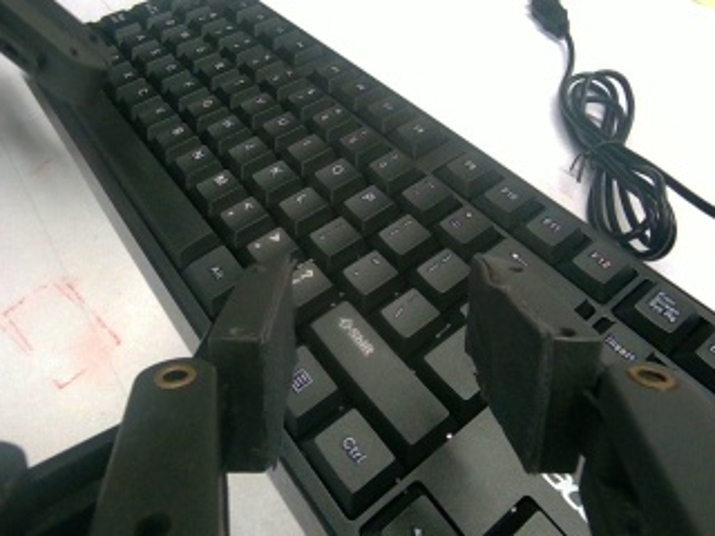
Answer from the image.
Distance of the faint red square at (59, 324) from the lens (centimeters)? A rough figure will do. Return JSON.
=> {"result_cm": 17}
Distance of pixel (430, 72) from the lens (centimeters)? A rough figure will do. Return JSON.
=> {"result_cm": 26}
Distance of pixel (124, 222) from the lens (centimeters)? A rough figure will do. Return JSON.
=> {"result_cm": 18}
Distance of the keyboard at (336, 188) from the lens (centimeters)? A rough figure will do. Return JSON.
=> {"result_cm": 18}
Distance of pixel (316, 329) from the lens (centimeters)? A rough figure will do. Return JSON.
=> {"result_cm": 14}
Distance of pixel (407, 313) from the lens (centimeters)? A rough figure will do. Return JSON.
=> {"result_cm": 15}
